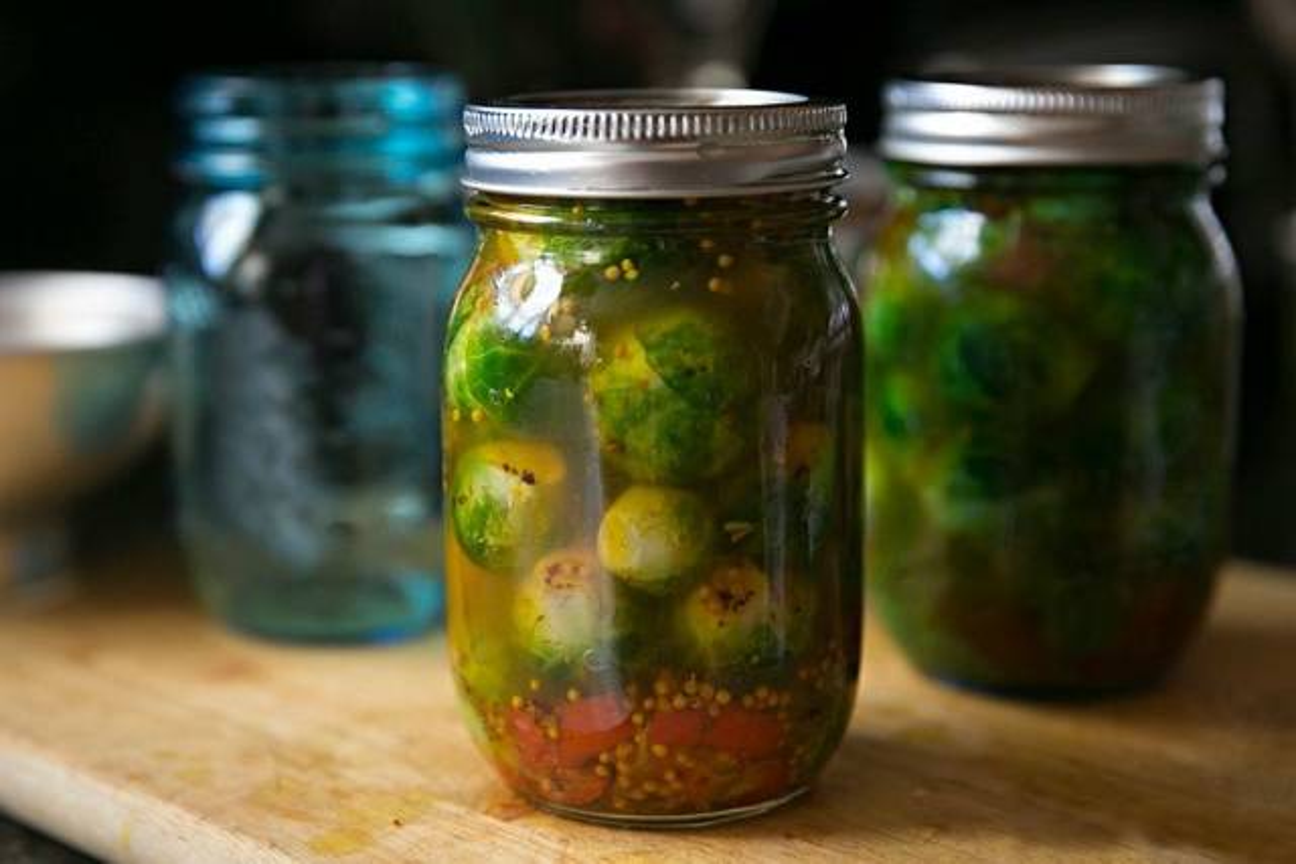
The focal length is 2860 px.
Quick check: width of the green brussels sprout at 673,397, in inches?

It's about 1.2 in across.

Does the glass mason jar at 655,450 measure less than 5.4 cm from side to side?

No

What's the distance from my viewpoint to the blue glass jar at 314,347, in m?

Its depth is about 0.659 m.

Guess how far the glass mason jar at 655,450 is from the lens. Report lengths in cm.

About 52.6 cm.

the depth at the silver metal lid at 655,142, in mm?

Around 518 mm.

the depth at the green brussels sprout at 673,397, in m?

Close to 0.524 m.

